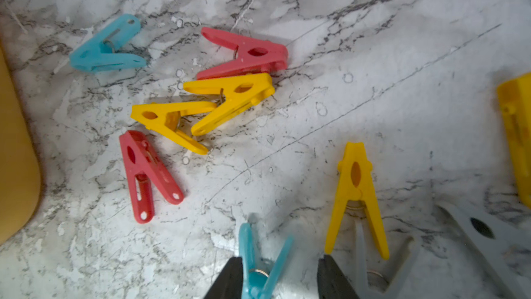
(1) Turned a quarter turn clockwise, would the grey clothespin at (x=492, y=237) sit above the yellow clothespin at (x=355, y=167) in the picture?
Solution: no
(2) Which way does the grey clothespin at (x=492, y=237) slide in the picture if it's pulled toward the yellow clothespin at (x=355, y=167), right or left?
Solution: left
